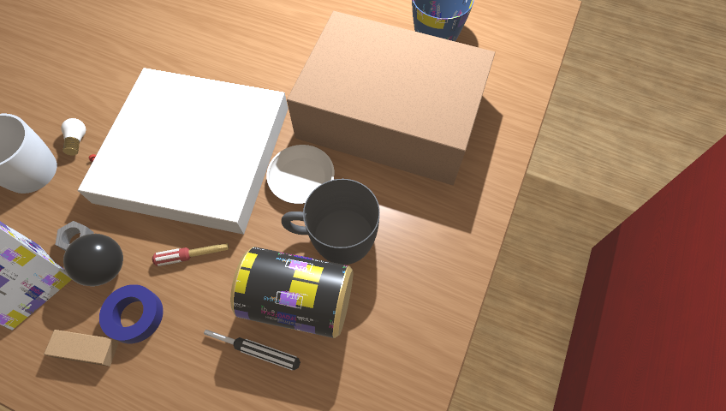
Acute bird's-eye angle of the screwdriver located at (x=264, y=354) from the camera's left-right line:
18°
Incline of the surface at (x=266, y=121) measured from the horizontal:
0°
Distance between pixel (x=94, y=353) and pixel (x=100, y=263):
91mm
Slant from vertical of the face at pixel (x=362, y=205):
7°
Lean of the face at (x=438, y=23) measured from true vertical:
6°
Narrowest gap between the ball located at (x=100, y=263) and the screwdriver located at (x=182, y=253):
30mm
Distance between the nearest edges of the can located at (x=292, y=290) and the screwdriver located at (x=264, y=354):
22mm
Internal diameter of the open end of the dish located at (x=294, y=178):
77mm
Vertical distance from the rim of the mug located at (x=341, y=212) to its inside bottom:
66mm
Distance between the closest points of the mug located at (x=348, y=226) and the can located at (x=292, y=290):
8mm
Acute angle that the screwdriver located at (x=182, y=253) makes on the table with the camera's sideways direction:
11°
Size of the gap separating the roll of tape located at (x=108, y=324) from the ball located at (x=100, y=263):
13mm
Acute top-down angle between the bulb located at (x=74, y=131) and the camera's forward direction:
8°
